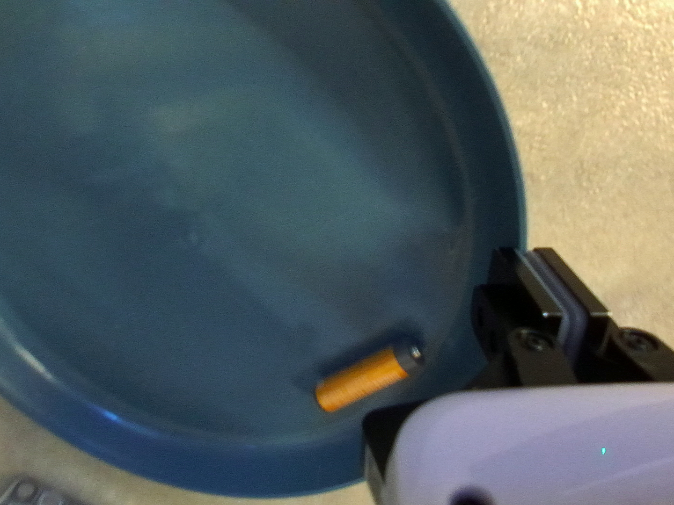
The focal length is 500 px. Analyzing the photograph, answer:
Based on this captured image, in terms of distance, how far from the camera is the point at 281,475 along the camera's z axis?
0.800 feet

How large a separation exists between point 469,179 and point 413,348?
0.262 feet

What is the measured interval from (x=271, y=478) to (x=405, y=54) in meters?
0.204

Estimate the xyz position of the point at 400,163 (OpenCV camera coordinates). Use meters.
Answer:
(0.025, -0.035, 0.193)

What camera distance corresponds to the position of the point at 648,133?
0.188m

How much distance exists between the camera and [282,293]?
0.223 metres

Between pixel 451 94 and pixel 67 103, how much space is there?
150 mm

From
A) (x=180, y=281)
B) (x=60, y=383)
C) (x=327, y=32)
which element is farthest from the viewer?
(x=60, y=383)

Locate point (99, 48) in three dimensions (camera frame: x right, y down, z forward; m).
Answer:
(-0.089, -0.077, 0.185)

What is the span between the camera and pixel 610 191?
199 millimetres

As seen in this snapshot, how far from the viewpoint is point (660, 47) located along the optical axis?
0.572 feet

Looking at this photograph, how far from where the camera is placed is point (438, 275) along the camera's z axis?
0.208m

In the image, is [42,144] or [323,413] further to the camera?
[323,413]

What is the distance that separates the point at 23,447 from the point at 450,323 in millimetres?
260

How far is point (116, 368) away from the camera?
249mm

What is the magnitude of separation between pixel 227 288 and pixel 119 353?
0.235ft

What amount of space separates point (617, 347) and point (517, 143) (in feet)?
0.331

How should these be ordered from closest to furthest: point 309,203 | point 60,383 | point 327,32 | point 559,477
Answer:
point 559,477
point 327,32
point 309,203
point 60,383

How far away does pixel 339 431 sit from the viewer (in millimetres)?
246

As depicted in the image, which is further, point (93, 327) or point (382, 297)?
point (93, 327)

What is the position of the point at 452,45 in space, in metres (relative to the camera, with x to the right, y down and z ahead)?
(0.038, -0.069, 0.165)

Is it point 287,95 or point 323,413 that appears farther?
point 323,413

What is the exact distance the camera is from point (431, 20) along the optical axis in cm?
16.4
